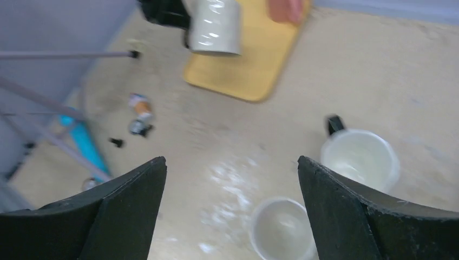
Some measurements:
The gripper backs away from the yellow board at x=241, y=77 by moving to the left.
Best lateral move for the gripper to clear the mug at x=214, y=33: right.
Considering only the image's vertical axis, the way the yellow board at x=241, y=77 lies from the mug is down.
